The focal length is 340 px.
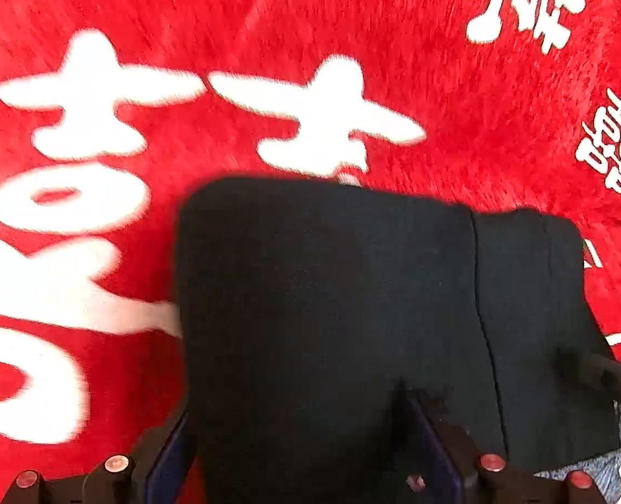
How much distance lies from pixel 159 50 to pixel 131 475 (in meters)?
0.239

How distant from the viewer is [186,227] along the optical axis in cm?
12.1

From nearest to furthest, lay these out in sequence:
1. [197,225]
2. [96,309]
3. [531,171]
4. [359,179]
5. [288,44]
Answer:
1. [197,225]
2. [96,309]
3. [288,44]
4. [359,179]
5. [531,171]

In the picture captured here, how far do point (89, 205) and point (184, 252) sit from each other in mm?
134

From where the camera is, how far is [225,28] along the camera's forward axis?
0.187 meters

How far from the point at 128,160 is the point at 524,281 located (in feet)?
0.889

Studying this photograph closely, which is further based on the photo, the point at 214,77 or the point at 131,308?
the point at 214,77

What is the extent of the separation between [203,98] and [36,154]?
0.143 m

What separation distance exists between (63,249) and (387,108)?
254 mm

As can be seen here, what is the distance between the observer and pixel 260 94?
22.6 cm

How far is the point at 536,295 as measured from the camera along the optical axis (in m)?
0.159

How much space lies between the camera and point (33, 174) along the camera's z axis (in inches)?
7.70

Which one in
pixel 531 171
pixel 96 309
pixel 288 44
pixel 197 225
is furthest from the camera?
pixel 531 171

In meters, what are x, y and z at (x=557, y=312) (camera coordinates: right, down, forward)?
(0.146, 0.029, 0.158)

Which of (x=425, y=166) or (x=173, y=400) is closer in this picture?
(x=173, y=400)

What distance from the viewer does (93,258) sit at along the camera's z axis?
0.558 ft

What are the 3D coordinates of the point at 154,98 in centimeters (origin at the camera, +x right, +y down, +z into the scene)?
(-10.9, -11.5, 20.7)

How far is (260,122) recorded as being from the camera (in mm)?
240

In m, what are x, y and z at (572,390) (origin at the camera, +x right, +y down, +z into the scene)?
(0.150, 0.070, 0.136)

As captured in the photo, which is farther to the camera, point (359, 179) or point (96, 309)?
point (359, 179)

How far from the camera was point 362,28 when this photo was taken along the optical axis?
0.206m

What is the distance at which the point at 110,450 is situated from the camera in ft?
0.373

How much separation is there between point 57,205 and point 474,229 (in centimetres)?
26.2
